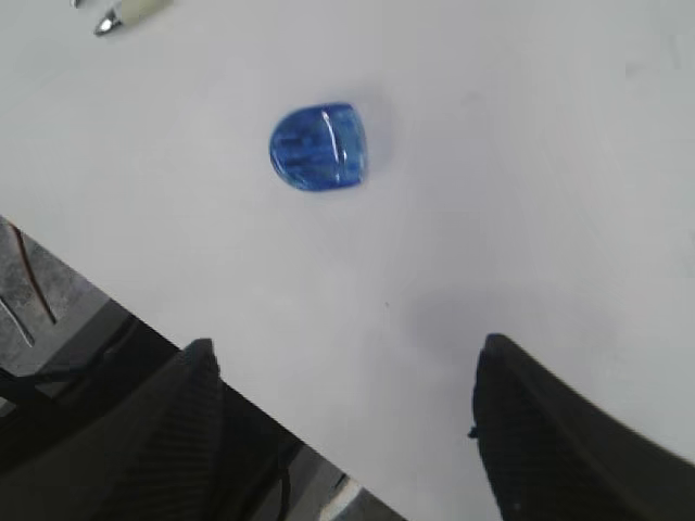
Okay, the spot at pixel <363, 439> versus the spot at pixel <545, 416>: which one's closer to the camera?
spot at pixel <545, 416>

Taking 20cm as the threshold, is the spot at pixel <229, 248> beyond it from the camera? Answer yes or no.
Yes

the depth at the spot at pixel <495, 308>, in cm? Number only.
25.1

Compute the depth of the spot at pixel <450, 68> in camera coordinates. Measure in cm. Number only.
23.2

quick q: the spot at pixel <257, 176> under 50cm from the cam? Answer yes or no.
Yes

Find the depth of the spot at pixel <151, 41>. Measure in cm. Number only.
25.4

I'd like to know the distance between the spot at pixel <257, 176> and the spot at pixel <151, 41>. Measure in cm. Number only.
8.0

